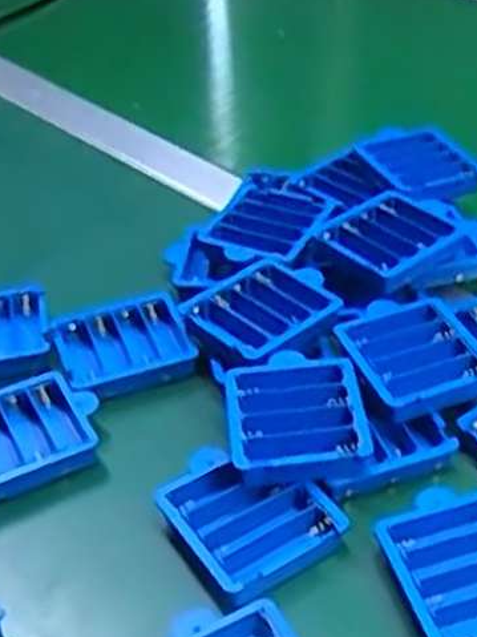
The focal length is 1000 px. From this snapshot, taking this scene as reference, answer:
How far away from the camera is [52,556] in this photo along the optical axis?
1.543 feet

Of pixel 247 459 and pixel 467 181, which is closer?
pixel 247 459

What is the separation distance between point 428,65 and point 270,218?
0.712m

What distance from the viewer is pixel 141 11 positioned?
4.035 ft

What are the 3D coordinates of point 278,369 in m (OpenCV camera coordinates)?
(0.021, 0.026, 0.514)

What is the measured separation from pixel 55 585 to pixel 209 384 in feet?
0.450

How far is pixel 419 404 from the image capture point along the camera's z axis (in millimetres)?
490

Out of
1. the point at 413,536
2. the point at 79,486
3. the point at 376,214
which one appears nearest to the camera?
the point at 413,536

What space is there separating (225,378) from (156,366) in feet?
0.171

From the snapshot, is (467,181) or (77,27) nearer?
(467,181)

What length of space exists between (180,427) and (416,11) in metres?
0.831

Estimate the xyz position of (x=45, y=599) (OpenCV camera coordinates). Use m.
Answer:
(-0.084, 0.123, 0.451)

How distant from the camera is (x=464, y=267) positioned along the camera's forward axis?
1.889ft

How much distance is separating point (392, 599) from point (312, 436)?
0.085 meters

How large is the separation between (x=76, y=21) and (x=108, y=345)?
0.690 m

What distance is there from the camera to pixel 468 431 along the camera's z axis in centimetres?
49.0

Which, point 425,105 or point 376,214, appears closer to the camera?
point 376,214

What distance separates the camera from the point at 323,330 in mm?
548

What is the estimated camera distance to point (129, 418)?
21.09 inches

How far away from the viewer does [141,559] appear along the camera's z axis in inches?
18.11

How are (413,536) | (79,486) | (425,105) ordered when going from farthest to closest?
1. (425,105)
2. (79,486)
3. (413,536)

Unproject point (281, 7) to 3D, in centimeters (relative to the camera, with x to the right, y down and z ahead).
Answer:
(5.7, -41.5, 132.0)

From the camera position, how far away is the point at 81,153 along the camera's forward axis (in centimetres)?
80.9
